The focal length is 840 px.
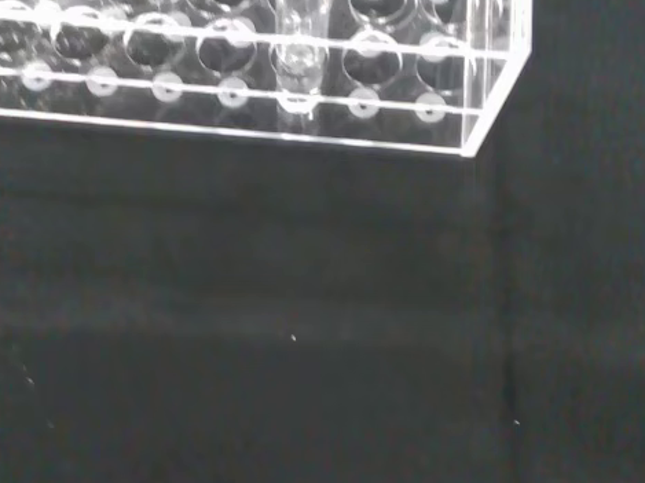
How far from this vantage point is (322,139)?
30.4cm

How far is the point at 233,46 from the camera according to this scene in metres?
0.276

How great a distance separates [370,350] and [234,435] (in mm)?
53

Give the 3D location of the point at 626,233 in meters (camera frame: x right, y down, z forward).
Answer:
(0.105, -0.003, 0.300)

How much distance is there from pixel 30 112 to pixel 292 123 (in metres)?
0.095

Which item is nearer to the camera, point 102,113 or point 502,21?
point 502,21

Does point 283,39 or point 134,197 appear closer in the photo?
point 283,39

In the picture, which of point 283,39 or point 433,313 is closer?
point 283,39

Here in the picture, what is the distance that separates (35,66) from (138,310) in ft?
0.310

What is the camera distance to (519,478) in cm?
27.2

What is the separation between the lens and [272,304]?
28.5 cm

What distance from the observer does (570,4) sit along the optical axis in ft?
1.073

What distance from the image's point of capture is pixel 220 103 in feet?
0.999

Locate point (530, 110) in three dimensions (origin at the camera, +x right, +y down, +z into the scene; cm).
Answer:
(7.6, -4.8, 31.3)

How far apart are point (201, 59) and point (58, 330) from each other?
0.337 ft

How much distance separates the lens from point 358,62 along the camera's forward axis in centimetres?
28.4

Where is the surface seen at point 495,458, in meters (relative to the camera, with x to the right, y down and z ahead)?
(0.055, 0.069, 0.273)

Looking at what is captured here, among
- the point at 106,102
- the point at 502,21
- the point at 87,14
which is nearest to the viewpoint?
the point at 502,21

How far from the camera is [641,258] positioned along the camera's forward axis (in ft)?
0.975

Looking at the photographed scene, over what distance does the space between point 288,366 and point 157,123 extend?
0.101 meters

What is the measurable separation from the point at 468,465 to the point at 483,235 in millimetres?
78

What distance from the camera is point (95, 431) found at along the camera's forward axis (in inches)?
10.61

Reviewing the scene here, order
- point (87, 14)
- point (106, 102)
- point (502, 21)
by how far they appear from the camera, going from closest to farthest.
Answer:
point (502, 21) → point (87, 14) → point (106, 102)
